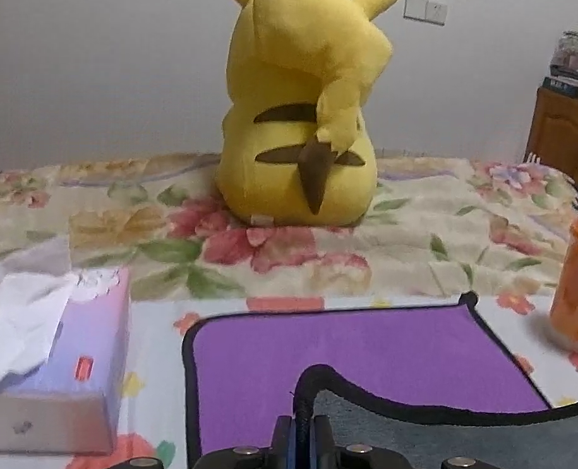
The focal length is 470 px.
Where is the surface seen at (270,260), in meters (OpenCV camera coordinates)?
(-0.023, 0.031, 0.575)

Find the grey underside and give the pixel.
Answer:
[522,443]

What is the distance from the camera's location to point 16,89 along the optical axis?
54.29 inches

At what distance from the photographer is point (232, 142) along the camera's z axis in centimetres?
68.1

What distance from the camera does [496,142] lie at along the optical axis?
1.858 meters

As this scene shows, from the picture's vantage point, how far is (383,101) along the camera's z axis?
5.592 feet

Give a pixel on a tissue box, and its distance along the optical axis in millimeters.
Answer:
(55, 361), 258 millimeters

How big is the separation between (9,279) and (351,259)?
0.414 meters

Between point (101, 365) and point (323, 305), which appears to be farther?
point (323, 305)

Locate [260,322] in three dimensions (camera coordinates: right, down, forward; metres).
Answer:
(-0.026, 0.079, 0.416)

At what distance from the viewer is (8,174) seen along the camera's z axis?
30.63 inches

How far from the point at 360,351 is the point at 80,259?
14.45 inches

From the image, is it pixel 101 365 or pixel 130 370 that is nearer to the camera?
pixel 101 365

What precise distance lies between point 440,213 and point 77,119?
49.78 inches

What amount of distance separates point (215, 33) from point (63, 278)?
52.72 inches

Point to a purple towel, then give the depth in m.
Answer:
(365,356), 0.383 m

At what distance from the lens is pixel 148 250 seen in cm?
57.4

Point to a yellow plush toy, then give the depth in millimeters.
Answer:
(302,96), 624 millimeters

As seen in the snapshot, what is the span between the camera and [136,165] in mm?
861

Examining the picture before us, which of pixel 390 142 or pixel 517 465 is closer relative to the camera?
pixel 517 465

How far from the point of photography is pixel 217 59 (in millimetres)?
1510
